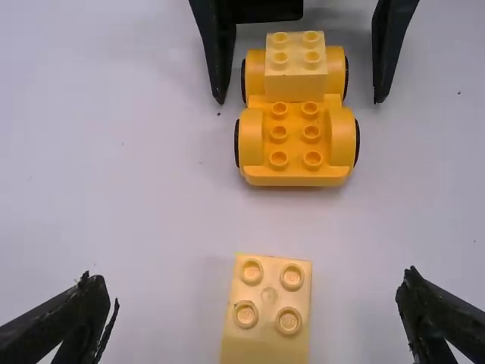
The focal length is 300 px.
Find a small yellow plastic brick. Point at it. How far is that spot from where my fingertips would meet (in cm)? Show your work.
Where the fingertips would meet: pixel (250, 292), depth ≈ 9.5 cm
Small yellow plastic brick: pixel (267, 330), depth ≈ 11.0 cm
Ahead = object depth - fingertip depth = 11.0 - 9.5 = 1.5 cm
Right of the fingertips ≈ 0.6 cm
Down from the fingertips ≈ 2.0 cm
Total distance = √(ahead² + right² + down²) = √(1.5² + 0.6² + 2.0²) = 2.6 cm
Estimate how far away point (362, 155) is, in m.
0.168
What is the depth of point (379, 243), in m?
0.142
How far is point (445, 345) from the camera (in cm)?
8.0
